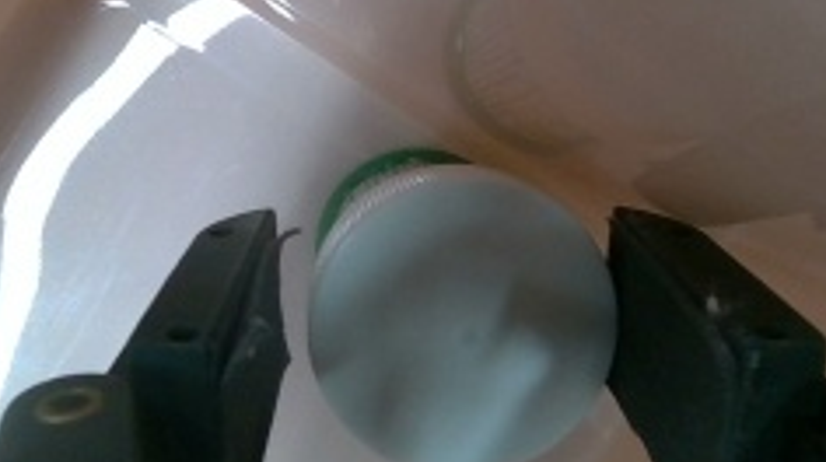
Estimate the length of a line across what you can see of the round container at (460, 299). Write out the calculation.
True span: about 3.7 cm
Opposite edges: (311, 293), (615, 343)
Span in the image = sqrt((615 - 311)^2 + (343 - 293)^2) = 308 px
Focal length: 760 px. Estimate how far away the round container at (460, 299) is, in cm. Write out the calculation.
Distance = focal length * true span / span in the image = 760 * 3.7 / 308 = 9.1 cm
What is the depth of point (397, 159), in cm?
14.7
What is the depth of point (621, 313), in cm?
9.4
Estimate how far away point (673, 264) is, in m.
0.086
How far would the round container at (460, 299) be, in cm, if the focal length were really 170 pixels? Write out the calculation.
Distance = focal length * true span / span in the image = 170 * 3.7 / 308 = 2.0 cm
